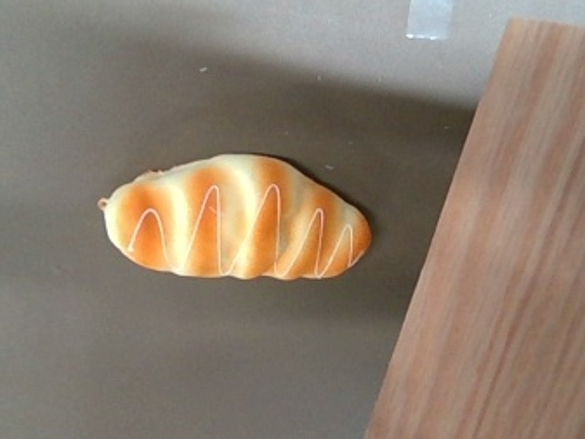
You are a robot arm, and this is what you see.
**Between point [391, 122] and point [446, 379], what's closest to the camera?**
Point [446, 379].

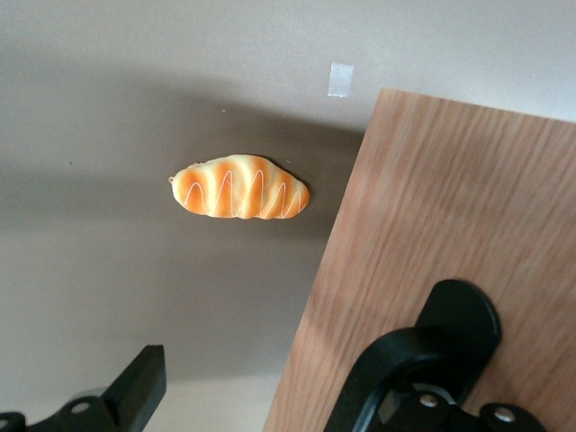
**Between point [276, 56] and point [168, 285], what's closest to the camera?**
Point [276, 56].

